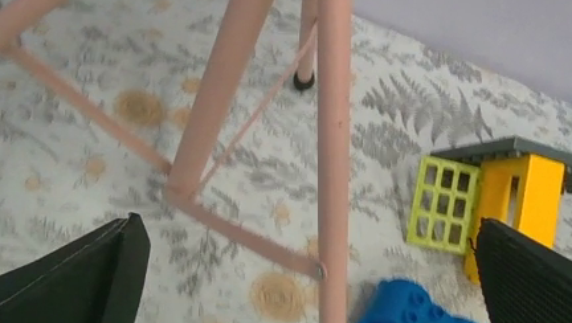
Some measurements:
In this picture, how far from the camera is pixel (8, 92)? Roughly is fine.

About 42 centimetres

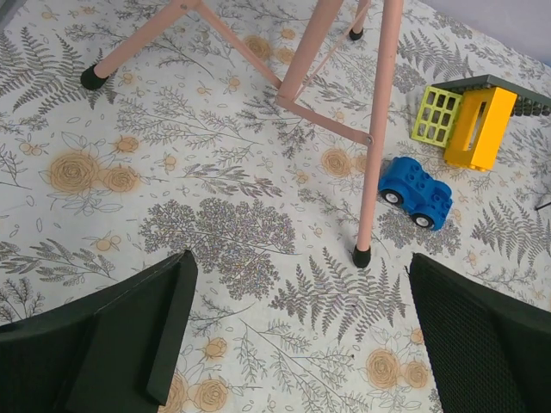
In this picture, how far from the camera is pixel (18, 249)? Roughly is fine.

About 33 centimetres

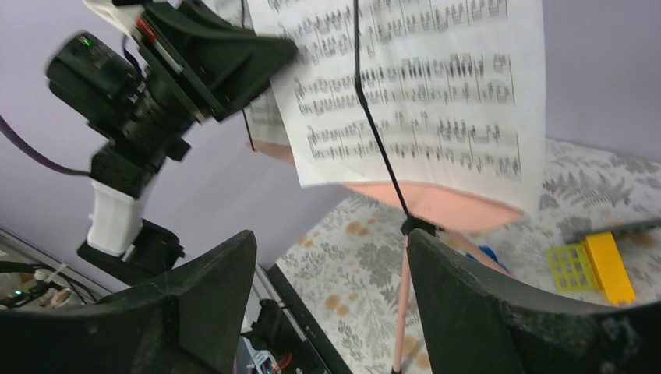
In this picture, how far from the camera is pixel (501, 126)? Roughly is fine.

About 18 centimetres

